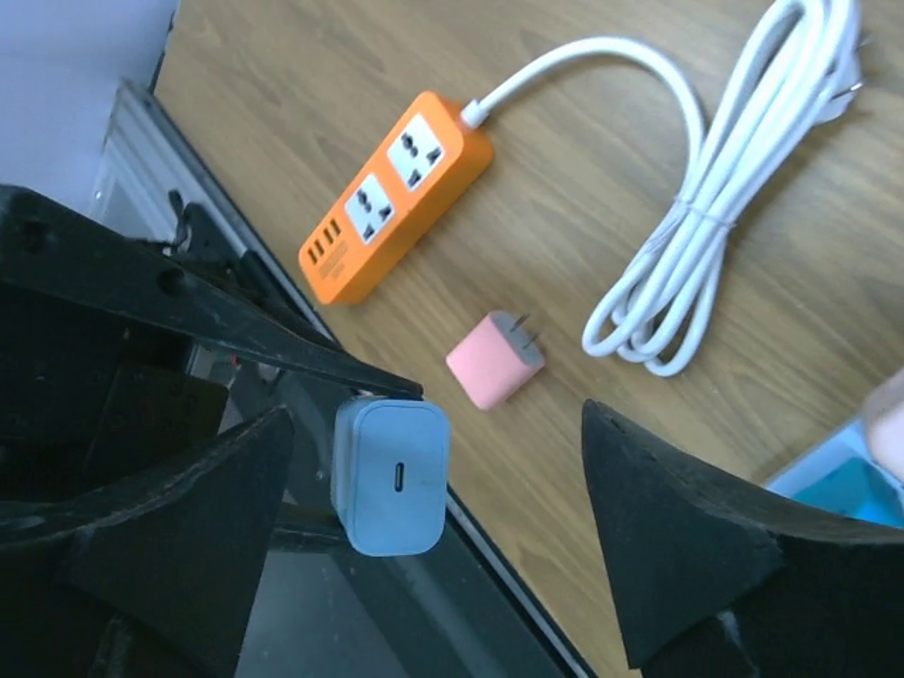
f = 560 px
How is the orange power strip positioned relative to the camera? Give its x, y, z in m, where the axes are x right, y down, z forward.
(-0.014, -0.109, 0.325)
